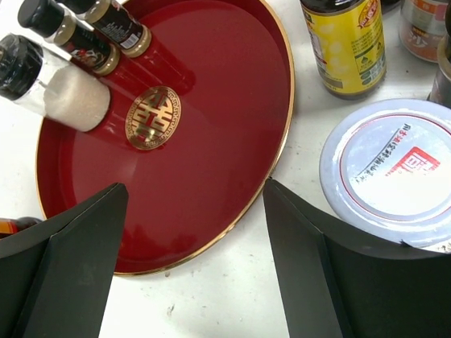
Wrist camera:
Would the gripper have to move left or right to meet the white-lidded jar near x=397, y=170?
Right, that's it.
